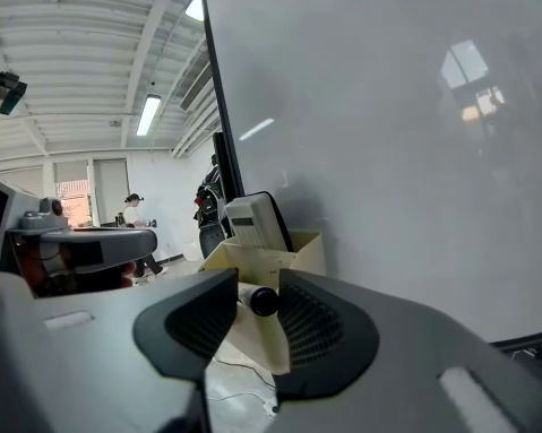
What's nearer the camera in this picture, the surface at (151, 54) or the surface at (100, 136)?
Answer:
The surface at (151, 54)
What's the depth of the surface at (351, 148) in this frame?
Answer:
0.149 m
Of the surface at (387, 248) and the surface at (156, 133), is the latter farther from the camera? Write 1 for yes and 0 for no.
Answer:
1
